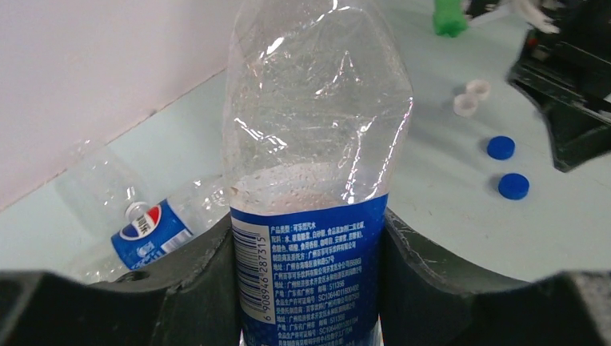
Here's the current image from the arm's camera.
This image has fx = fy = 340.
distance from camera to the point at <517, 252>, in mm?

339 mm

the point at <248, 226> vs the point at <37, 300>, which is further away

the point at <248, 226>

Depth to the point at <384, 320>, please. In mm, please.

114 mm

